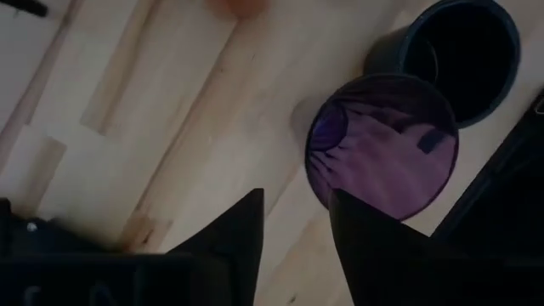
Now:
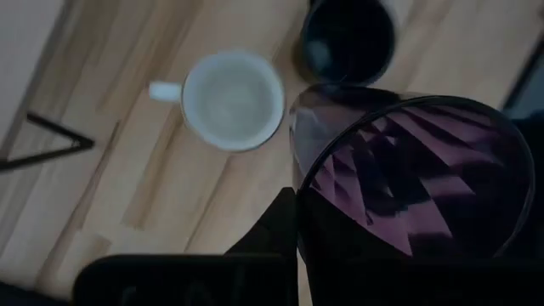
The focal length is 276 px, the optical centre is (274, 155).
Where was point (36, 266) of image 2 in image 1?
out of view
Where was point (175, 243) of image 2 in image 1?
[147, 158]
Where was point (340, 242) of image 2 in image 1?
on the gripper
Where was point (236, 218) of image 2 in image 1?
[226, 135]
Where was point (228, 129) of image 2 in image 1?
out of view
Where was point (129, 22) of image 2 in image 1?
out of view
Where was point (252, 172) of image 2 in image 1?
[251, 77]
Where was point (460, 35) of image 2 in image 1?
out of view
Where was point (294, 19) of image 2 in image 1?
out of view
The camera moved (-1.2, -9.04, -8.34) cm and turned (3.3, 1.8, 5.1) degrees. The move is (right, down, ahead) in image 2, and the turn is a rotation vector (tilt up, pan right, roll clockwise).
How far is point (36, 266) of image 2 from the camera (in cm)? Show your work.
In image 1: out of view, so can't triangulate
Depth ≈ 36.0 cm
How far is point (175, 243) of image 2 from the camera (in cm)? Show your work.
In image 1: (147, 158)
Lens distortion: small
With the camera's turn undone = (147, 158) rotated by (-3.3, -1.8, -5.1) degrees = (137, 186)
Disparity in y = 186 - 243 = -57 px
Pixels from centre = 186 - 155 = 31 px
Depth = (focal length * move down - pixels from centre * move ahead) / disparity = (276 * (-9.04) - 31 * (-8.34)) / (-57) = (-2495.04 - (-258.54)) / (-57) = -2236.5 / (-57) = 39.2 cm
